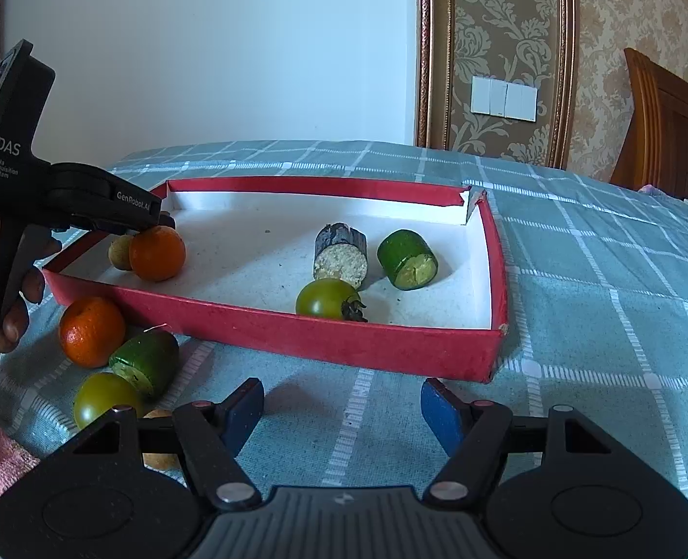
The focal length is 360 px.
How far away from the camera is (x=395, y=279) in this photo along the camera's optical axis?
22.2cm

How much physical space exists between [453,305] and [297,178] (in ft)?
0.624

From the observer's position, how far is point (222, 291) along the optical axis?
0.769 ft

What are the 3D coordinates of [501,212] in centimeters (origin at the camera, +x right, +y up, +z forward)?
(16.4, 7.1, 35.0)

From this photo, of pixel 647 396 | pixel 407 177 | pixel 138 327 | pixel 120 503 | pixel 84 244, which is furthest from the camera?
pixel 407 177

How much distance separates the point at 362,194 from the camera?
1.045 feet

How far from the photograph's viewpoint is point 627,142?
0.735 meters

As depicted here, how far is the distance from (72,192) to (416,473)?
0.206m

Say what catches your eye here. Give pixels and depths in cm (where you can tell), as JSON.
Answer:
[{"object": "wooden headboard", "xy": [672, 140]}, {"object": "green cylinder", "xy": [407, 259], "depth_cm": 21.5}, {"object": "small brown fruit", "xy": [157, 456]}, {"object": "dark cylinder", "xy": [342, 254], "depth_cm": 21.8}, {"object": "green tomato", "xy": [104, 400]}, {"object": "red-rimmed white tray", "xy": [298, 332], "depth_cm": 16.6}]

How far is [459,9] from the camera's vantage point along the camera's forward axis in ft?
1.975

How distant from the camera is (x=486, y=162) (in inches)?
20.22

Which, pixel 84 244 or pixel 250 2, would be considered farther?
pixel 250 2

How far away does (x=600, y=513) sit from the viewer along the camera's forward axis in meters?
0.040

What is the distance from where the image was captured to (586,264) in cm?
26.7

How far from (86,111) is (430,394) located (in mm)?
1111

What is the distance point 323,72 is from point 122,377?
2.692ft

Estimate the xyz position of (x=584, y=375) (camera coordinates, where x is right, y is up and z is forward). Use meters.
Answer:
(0.135, -0.052, 0.166)
